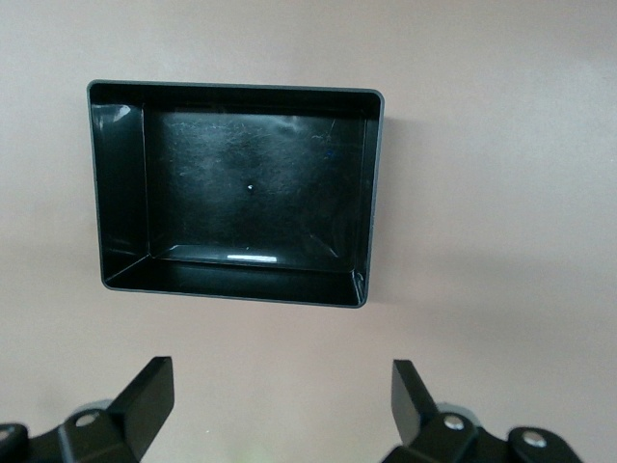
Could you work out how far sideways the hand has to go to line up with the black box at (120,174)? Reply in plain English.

Probably 0.221 m to the left.

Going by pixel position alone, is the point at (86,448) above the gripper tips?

No.

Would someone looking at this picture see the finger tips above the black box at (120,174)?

No.

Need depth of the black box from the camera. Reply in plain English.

Approximately 0.457 m.

